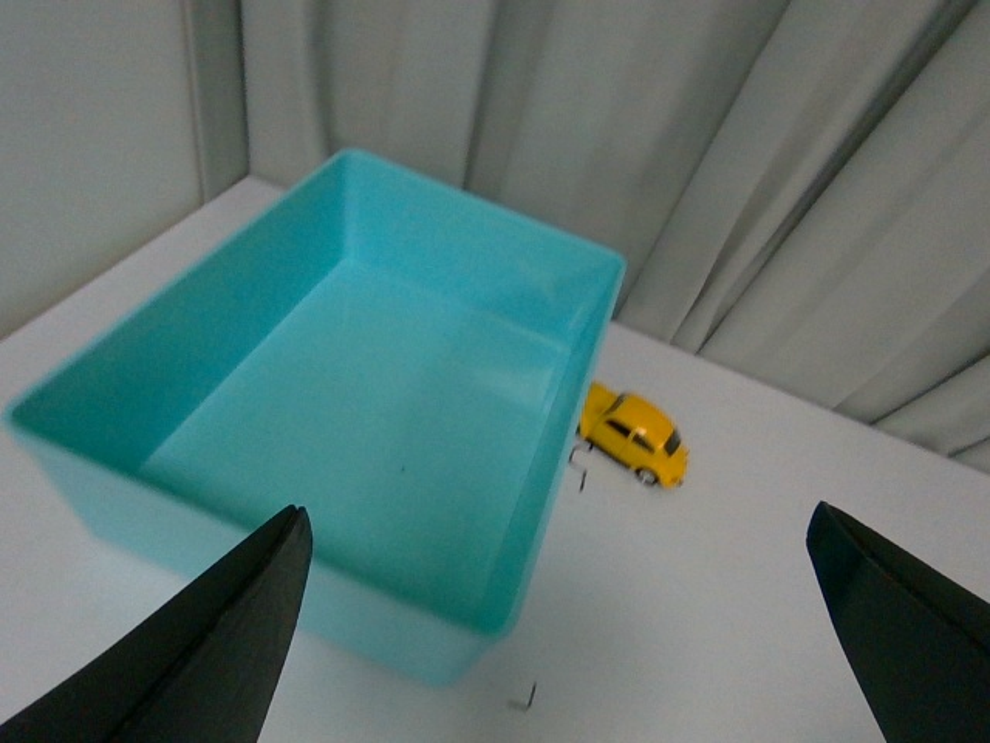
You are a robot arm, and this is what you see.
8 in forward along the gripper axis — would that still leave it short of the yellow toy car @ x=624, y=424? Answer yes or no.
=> Yes.
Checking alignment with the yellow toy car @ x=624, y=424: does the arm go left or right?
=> The yellow toy car @ x=624, y=424? right.
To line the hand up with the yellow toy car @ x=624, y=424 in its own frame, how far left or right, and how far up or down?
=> It's 3.4 in to the right and 7.2 in down.
